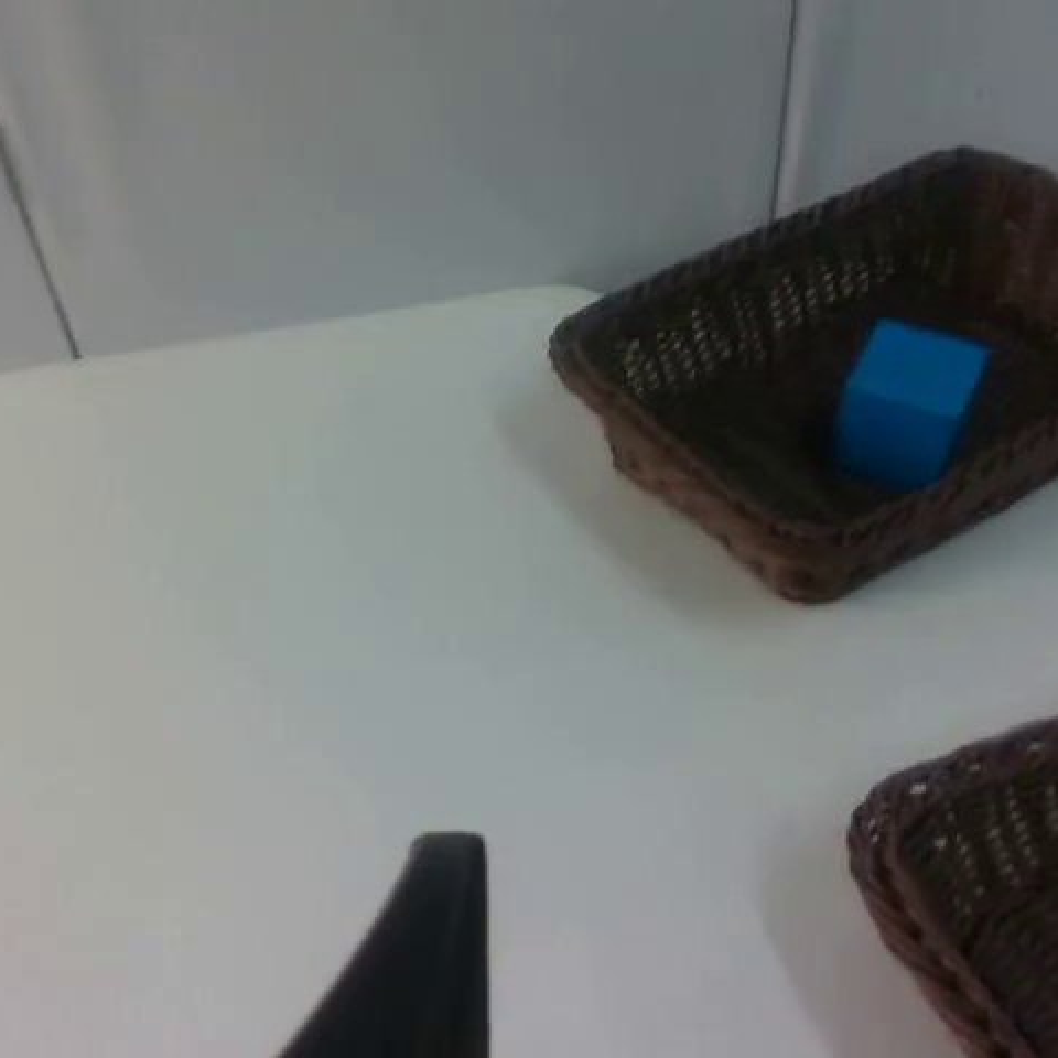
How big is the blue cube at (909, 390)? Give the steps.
True size ≈ 7.0 cm
Opposite edges: (874, 482), (932, 332)
Apparent size = sqrt((932 - 874)^2 + (482 - 332)^2) = 161 px
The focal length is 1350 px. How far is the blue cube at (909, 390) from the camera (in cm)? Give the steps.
Depth = focal length * true size / apparent size = 1350 * 7.0 / 161 = 58.7 cm
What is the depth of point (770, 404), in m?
0.66
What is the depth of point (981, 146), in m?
0.77
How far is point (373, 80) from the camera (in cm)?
66.1
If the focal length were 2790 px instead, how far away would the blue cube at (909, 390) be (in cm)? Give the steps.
Depth = focal length * true size / apparent size = 2790 * 7.0 / 161 = 121.3 cm
